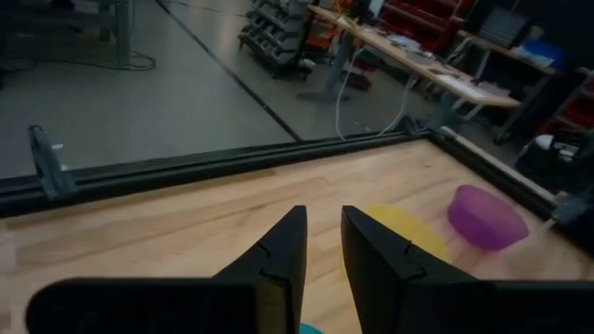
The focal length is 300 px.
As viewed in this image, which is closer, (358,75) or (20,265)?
(20,265)

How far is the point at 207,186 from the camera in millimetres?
385

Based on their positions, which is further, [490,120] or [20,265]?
[490,120]

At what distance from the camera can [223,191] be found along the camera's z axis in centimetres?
38.6

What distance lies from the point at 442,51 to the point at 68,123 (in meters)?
4.498

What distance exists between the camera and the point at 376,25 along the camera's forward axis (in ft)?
10.169

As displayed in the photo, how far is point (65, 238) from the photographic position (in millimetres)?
271

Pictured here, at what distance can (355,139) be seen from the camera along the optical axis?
59.7cm

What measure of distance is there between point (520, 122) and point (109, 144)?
14.342ft

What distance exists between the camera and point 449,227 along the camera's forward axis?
490 mm

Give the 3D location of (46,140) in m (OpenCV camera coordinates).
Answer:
(-0.255, -0.030, 0.300)

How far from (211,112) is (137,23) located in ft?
6.418

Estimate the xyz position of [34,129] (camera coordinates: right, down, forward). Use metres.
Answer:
(-0.265, -0.041, 0.298)

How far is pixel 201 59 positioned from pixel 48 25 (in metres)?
1.271

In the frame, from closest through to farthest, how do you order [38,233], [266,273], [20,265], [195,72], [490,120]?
[266,273] → [20,265] → [38,233] → [195,72] → [490,120]

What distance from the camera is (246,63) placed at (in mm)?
3478

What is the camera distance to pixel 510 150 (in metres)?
3.470
